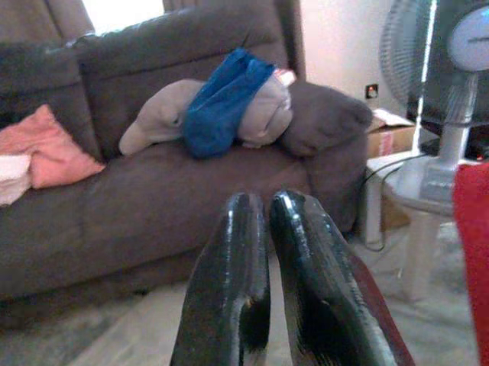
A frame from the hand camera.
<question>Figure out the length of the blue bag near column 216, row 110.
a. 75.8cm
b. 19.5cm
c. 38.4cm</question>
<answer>c</answer>
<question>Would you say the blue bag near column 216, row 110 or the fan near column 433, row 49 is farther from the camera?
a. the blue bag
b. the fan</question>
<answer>a</answer>
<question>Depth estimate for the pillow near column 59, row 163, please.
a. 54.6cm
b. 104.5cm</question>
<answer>b</answer>
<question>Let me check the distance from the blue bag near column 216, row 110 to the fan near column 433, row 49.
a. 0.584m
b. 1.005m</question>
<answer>a</answer>
